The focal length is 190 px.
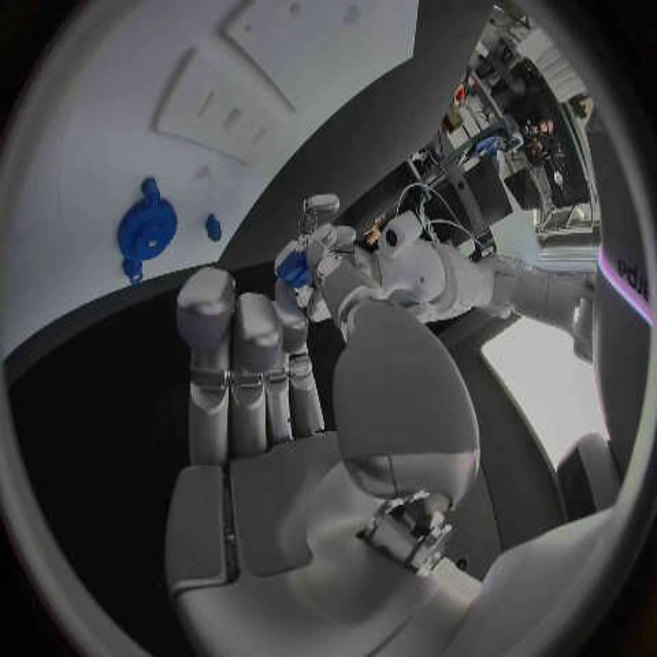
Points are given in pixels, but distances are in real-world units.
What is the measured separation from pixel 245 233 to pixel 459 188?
1146mm

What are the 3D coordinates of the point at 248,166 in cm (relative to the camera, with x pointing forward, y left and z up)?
(16.6, 8.3, 14.4)

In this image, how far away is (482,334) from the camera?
2.126 meters

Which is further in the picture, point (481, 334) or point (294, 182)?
point (481, 334)

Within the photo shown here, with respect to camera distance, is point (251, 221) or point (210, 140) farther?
point (251, 221)

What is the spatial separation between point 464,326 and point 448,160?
247.6cm

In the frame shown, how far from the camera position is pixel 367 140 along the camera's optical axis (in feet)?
0.883

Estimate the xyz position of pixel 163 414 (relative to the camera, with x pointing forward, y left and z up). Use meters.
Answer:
(0.422, 0.496, -0.216)

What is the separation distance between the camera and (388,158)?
0.391 meters

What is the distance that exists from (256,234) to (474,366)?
2801 millimetres

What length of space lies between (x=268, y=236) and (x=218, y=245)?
0.483ft

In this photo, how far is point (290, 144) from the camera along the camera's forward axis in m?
0.176

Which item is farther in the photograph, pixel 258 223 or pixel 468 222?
pixel 468 222

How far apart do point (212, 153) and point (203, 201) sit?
0.053 metres

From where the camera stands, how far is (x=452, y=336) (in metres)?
2.582

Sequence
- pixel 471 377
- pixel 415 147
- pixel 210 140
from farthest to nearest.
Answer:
1. pixel 471 377
2. pixel 415 147
3. pixel 210 140

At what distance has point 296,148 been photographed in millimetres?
188

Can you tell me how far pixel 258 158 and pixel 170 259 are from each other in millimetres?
150

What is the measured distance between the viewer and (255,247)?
1.229ft

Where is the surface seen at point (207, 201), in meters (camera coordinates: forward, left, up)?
(0.164, 0.129, 0.113)

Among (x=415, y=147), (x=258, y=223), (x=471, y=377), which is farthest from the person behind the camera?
(x=471, y=377)

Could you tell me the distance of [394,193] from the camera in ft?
3.896

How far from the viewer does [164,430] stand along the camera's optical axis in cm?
40.9
